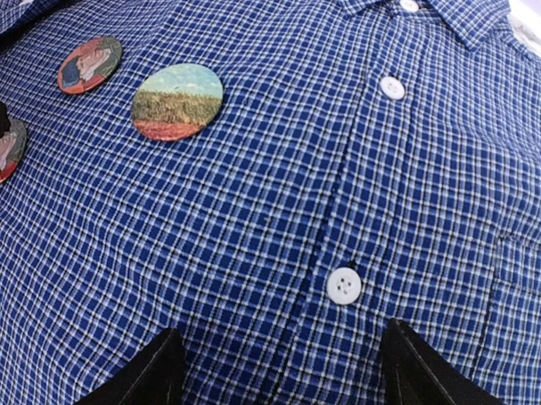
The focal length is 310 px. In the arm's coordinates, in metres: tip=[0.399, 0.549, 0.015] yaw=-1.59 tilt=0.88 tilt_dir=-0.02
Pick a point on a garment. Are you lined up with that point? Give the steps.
Garment: pixel (212, 235)
Going straight down, the gripper lands at: (281, 344)
Gap right in the picture ≈ -0.024 m
Gap up in the picture ≈ 0.039 m
Picture right, in the arm's axes = (cos(yaw), sin(yaw)) = (cos(-1.59), sin(-1.59)) = (-0.019, -1.000)
Picture up, in the arm's axes = (-sin(yaw), cos(yaw)) = (1.000, -0.019)
Move = gap right · picture right + gap up · picture up = -0.024 · (-0.019, -1.000) + 0.039 · (1.000, -0.019) = (0.039, 0.023) m
Goal = tip + move = (0.399, 0.549) + (0.039, 0.023) = (0.438, 0.572) m
Length of the move = √(0.039² + 0.023²) = 0.045 m
Lined up (within 0.02 m)? 0.045 ≥ 0.02, so no
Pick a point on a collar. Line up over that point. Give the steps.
Collar: pixel (470, 4)
Going straight down, the gripper lands at: (281, 344)
Gap right in the picture ≈ 0.124 m
Gap up in the picture ≈ 0.175 m
Picture right, in the arm's axes = (cos(yaw), sin(yaw)) = (cos(-1.59), sin(-1.59)) = (-0.019, -1.000)
Picture up, in the arm's axes = (-sin(yaw), cos(yaw)) = (1.000, -0.019)
Move = gap right · picture right + gap up · picture up = 0.124 · (-0.019, -1.000) + 0.175 · (1.000, -0.019) = (0.173, -0.127) m
Goal = tip + move = (0.399, 0.549) + (0.173, -0.127) = (0.572, 0.422) m
Length of the move = √(0.173² + (-0.127)²) = 0.215 m
Lined up before the move (within 0.02 m)? 0.215 ≥ 0.02, so no
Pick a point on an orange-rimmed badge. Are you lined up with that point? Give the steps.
Orange-rimmed badge: pixel (94, 61)
Going straight down, the gripper lands at: (281, 344)
Gap right in the picture ≈ -0.106 m
Gap up in the picture ≈ 0.136 m
Picture right, in the arm's axes = (cos(yaw), sin(yaw)) = (cos(-1.59), sin(-1.59)) = (-0.019, -1.000)
Picture up, in the arm's axes = (-sin(yaw), cos(yaw)) = (1.000, -0.019)
Move = gap right · picture right + gap up · picture up = -0.106 · (-0.019, -1.000) + 0.136 · (1.000, -0.019) = (0.138, 0.103) m
Goal = tip + move = (0.399, 0.549) + (0.138, 0.103) = (0.537, 0.652) m
Length of the move = √(0.138² + 0.103²) = 0.172 m
Lined up (within 0.02 m)? 0.172 ≥ 0.02, so no
